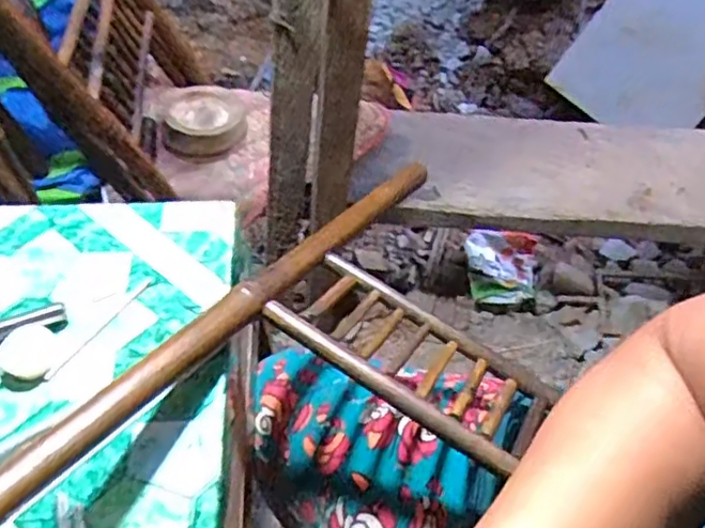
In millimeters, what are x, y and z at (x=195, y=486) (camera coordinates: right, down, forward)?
(-89, 126, 381)

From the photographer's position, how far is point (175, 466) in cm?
38.5

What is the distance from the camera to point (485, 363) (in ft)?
1.459

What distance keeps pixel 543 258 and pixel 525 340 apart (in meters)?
0.140

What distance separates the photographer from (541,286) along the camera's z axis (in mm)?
1069

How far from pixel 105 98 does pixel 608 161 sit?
24.97 inches

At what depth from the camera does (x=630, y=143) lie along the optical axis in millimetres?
916

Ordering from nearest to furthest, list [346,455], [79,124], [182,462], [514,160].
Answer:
[182,462] → [346,455] → [79,124] → [514,160]

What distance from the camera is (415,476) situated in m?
0.455

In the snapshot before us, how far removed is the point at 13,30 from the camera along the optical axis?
0.596 metres

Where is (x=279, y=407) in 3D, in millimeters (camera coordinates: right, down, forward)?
(-58, 115, 535)

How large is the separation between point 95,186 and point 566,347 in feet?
2.298

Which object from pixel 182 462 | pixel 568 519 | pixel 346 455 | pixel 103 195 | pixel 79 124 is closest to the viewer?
pixel 568 519

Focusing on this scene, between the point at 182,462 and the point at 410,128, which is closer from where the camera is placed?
the point at 182,462

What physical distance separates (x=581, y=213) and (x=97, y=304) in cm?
63.2

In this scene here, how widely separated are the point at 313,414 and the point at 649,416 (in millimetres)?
266

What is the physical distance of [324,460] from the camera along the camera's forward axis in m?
0.491

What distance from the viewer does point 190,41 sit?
1.296m

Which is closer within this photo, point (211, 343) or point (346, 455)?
point (211, 343)

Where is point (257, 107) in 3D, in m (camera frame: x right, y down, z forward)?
(-0.133, -0.219, 0.937)

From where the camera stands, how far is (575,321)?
106.1 centimetres

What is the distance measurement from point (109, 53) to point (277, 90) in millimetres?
214

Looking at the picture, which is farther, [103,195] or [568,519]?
[103,195]
